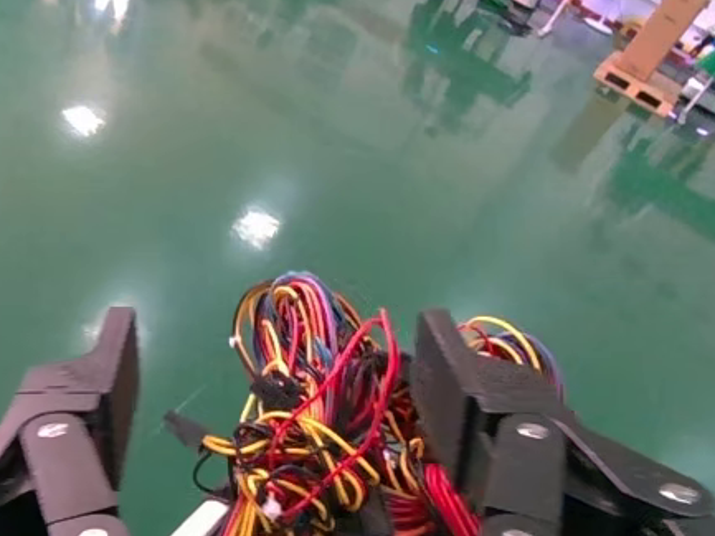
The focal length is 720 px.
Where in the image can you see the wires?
(319, 472)

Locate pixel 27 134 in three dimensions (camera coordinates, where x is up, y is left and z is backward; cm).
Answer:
(47.0, 114.6, -237.5)

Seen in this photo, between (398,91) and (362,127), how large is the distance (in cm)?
77.3

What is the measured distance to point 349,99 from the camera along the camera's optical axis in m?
3.983

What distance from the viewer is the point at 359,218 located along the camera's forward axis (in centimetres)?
300.8

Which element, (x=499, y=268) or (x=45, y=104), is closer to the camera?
(x=45, y=104)

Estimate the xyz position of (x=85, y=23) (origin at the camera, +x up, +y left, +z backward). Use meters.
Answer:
(1.144, 1.271, -3.257)

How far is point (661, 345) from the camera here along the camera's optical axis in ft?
11.065

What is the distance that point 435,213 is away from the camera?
3.373m

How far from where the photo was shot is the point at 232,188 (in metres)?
2.732

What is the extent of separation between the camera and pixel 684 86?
696.8cm

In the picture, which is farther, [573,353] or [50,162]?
[573,353]

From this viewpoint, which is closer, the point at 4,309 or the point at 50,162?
the point at 4,309

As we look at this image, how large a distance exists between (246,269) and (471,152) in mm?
2136

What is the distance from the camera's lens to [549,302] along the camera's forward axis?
3.202m

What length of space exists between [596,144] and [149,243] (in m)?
3.983

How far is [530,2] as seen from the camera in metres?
7.804

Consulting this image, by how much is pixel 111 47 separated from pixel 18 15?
1.374 ft
